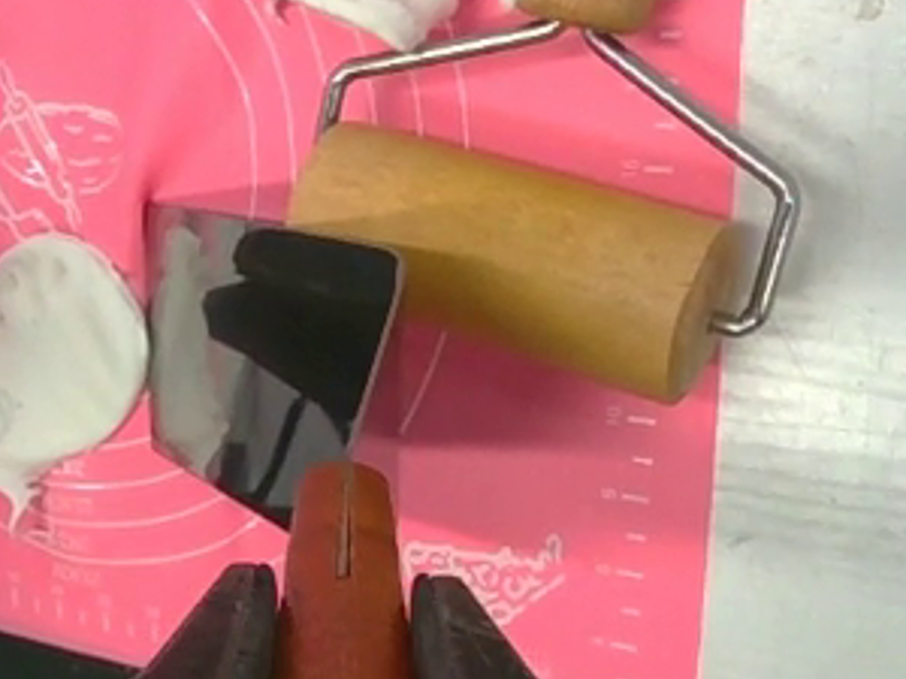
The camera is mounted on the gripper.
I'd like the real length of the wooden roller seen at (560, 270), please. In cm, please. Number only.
9.3

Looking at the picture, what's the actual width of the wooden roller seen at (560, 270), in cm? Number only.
3.7

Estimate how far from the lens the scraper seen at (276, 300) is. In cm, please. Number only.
28.5

